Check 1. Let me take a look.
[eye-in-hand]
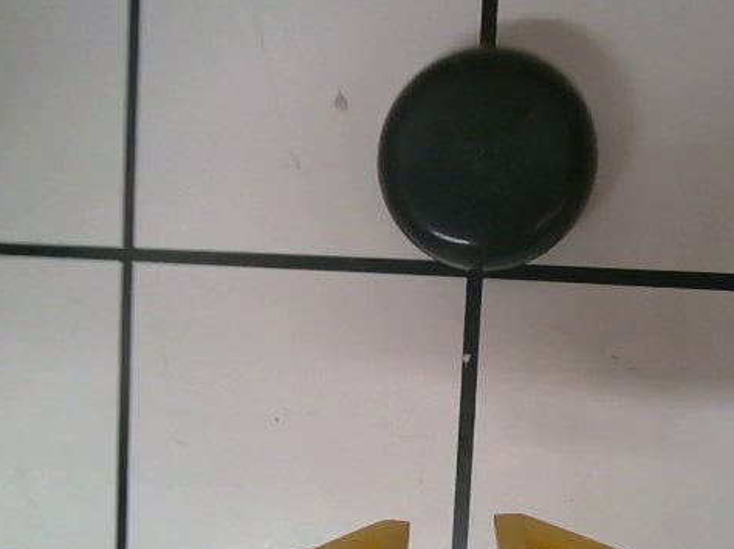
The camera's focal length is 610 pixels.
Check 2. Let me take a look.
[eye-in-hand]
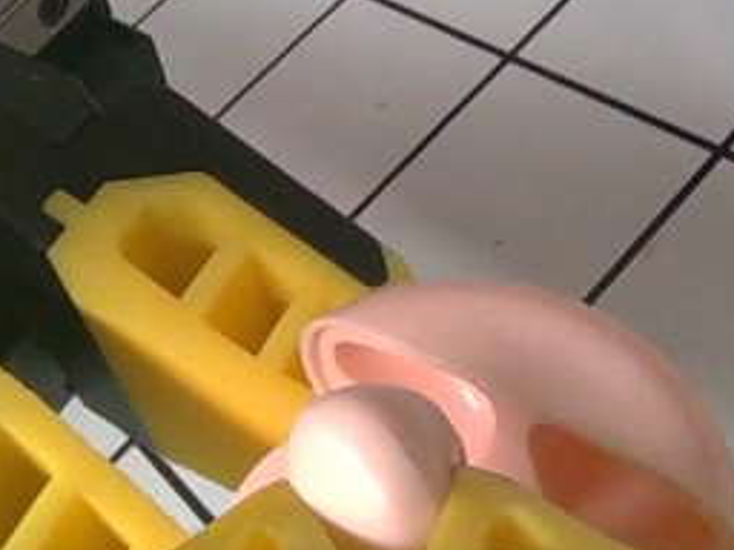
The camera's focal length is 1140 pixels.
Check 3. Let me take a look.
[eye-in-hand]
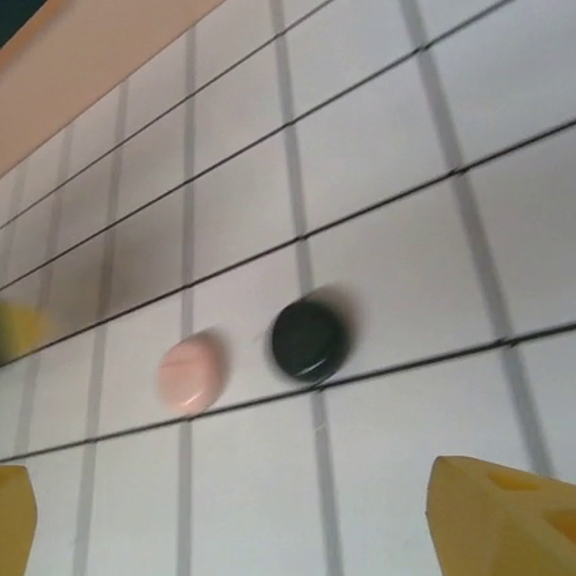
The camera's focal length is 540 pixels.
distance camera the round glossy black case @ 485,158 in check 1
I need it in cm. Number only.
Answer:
13.1
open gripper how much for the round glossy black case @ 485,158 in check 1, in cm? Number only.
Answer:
4.8
